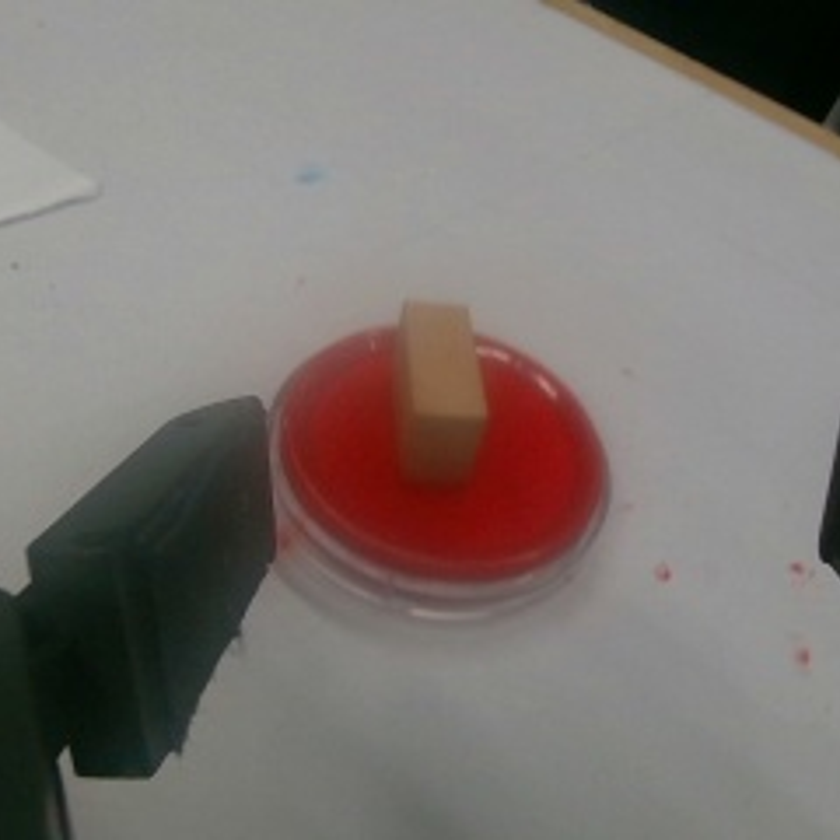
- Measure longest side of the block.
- 0.04 m.
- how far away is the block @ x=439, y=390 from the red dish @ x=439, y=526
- 0.03 m.
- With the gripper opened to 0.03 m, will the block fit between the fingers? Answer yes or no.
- Yes.
